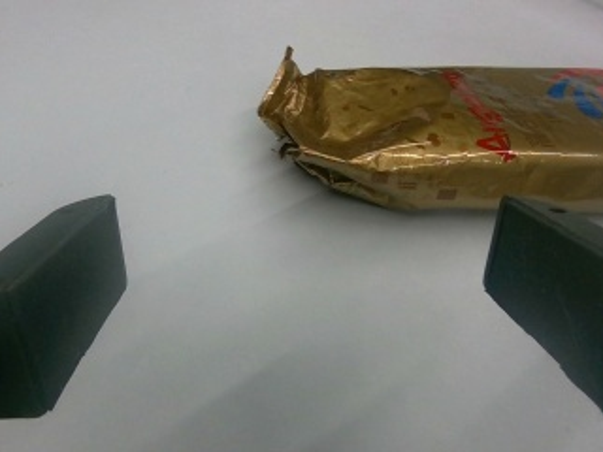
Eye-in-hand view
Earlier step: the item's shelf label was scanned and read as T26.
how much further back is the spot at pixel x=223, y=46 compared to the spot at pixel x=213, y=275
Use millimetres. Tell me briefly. 111 mm behind.
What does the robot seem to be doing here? Approaching an item to grasp it
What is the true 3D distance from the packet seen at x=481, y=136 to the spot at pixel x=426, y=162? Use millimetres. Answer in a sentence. The distance is about 23 mm.
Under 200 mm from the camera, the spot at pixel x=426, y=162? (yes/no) Yes
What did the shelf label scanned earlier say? T26
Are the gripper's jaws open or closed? Open
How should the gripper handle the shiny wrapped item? Grip it gently around its body so the wrapper doesn't tear and the contents aren't crushed.
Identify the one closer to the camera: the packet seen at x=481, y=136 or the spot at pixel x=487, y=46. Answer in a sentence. The packet seen at x=481, y=136 is the nearer one.
